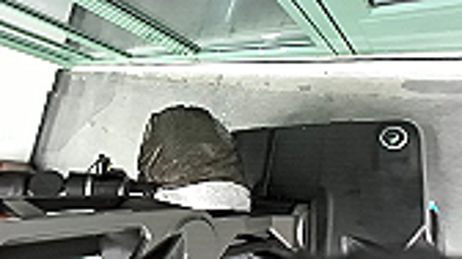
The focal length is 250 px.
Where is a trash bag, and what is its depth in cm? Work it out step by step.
Location: (188, 155)
Edge pixels: (140, 147), (231, 143)
Apparent span = √((231 - 140)² + (147 - 143)²) = 91 px
Real span ≈ 24.1 cm
Distance = focal length · real span / apparent span = 250 · 24.1 / 91 = 66.2 cm
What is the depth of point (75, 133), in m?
2.845
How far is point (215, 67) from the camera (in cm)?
146.9
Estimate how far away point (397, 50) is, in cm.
80.5
